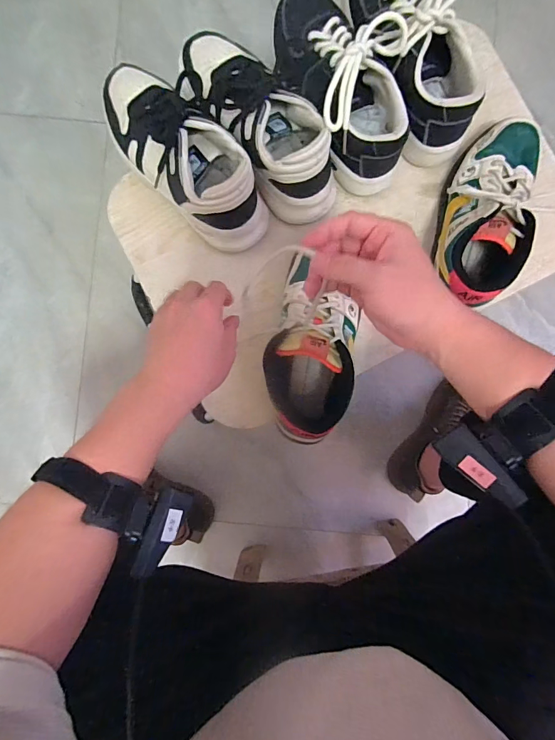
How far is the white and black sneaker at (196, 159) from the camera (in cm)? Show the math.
Edges: (107, 75), (265, 234)
Physical size across the view ≈ 27.7 cm
Size in pixels = √((265 - 107)² + (234 - 75)²) = 224 px
Focal length ≈ 380 px
Distance = focal length × physical size / size in pixels = 380 × 27.7 / 224 = 47.0 cm
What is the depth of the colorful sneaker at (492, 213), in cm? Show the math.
Edges: (503, 120), (473, 307)
Physical size across the view ≈ 23.9 cm
Size in pixels = √((503 - 473)² + (307 - 120)²) = 189 px
Distance = focal length × physical size / size in pixels = 380 × 23.9 / 189 = 48.1 cm
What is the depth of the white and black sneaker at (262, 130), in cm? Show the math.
Edges: (195, 33), (331, 209)
Physical size across the view ≈ 27.7 cm
Size in pixels = √((331 - 195)² + (209 - 33)²) = 222 px
Distance = focal length × physical size / size in pixels = 380 × 27.7 / 222 = 47.4 cm
